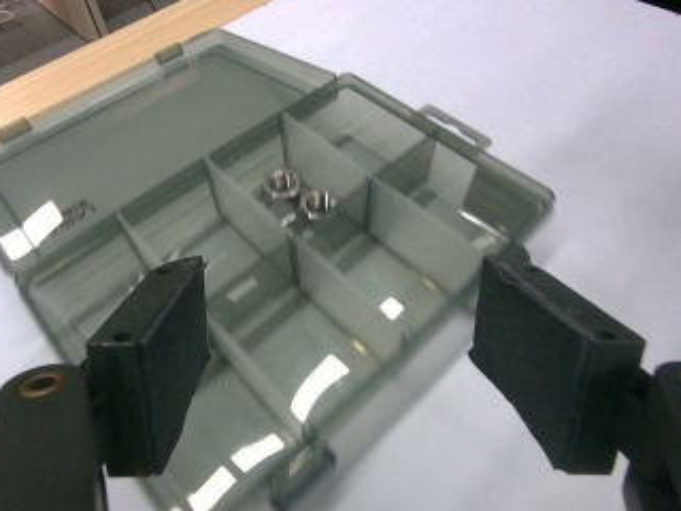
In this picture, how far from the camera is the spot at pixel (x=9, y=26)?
61.8 inches
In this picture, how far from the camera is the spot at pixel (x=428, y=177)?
10.0 inches
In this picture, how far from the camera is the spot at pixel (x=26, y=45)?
59.3 inches
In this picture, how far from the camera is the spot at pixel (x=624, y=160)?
11.0 inches
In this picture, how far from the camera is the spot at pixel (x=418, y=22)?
14.3 inches
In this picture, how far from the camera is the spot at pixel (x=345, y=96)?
10.3 inches
